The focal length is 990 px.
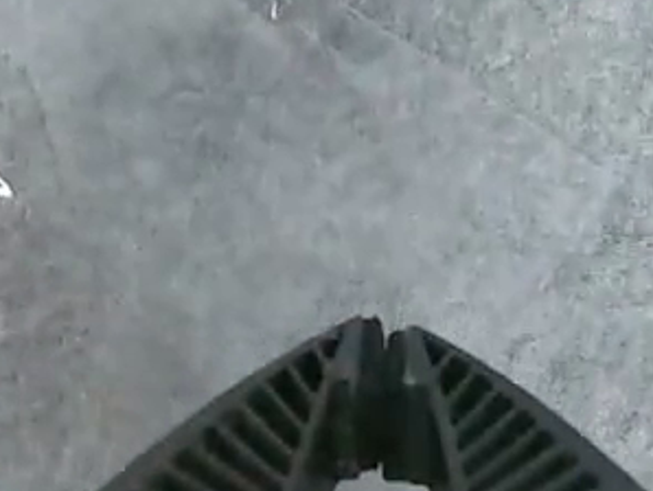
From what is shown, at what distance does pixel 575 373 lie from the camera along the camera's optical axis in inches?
10.09

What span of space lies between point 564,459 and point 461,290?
6.15 inches

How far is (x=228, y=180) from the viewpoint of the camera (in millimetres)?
264

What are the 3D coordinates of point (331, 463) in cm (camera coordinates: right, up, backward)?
(0.1, -2.6, -11.9)

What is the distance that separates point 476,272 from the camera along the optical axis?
0.851 feet

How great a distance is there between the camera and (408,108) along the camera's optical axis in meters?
0.26

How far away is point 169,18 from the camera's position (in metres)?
0.27

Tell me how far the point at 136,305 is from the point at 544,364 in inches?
4.20

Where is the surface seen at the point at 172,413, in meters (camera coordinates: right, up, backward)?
(-0.039, -0.042, -0.262)

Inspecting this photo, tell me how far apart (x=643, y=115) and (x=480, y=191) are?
1.95 inches

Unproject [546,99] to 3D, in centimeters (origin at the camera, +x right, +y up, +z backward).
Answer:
(5.9, 3.9, -26.0)

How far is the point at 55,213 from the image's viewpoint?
0.27 meters

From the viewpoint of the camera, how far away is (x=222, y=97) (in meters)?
0.27

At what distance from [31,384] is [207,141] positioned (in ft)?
0.25

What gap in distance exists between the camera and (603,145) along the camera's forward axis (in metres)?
0.26

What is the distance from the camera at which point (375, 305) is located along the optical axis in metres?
0.26

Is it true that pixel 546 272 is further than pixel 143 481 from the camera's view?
Yes

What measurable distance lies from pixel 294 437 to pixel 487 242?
0.502 feet

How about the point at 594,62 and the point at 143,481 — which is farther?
the point at 594,62

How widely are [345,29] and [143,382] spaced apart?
0.346 feet
